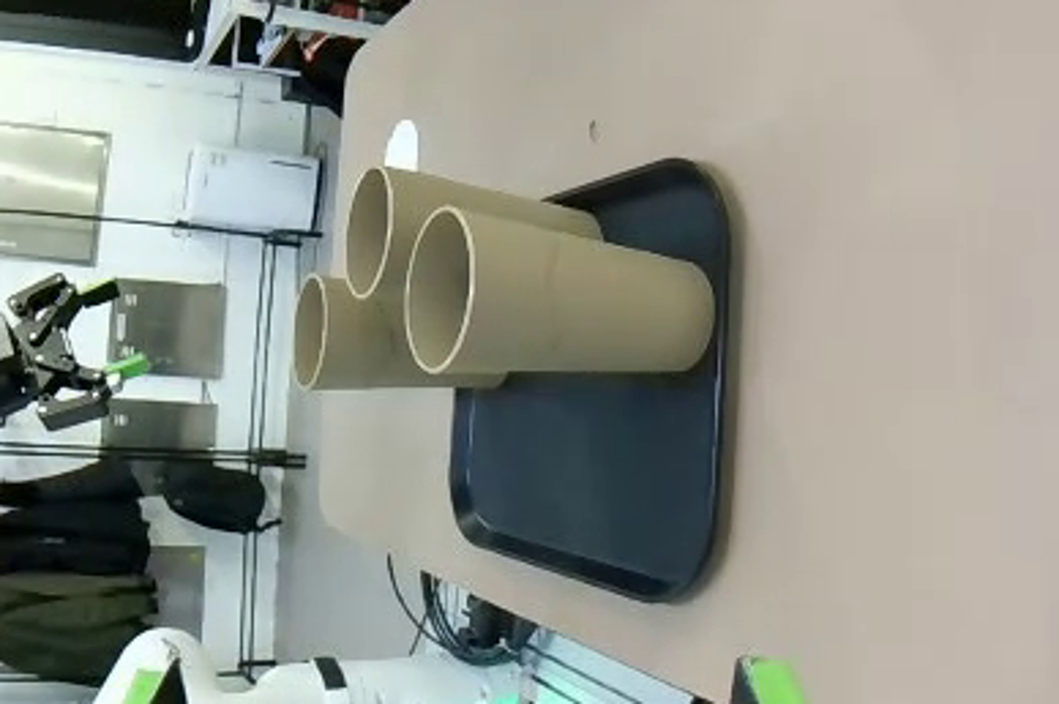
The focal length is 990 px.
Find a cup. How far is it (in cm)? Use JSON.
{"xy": [506, 298], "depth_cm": 47.7}
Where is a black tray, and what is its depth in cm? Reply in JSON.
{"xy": [585, 476], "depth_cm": 65.9}
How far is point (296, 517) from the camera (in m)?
4.363
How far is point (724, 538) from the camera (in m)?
0.526
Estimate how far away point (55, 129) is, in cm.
400.2
